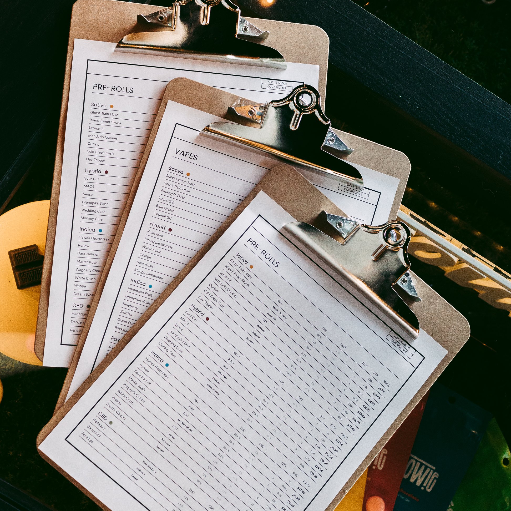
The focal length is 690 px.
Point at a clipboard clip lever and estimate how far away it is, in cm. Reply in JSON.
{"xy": [203, 29], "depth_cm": 58.2}
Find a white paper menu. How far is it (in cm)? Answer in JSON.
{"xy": [240, 409], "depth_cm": 57.6}
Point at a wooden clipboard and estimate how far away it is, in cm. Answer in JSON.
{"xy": [303, 210], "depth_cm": 56.8}
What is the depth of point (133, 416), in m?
0.576
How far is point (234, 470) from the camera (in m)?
0.576
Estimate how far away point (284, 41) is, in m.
0.605
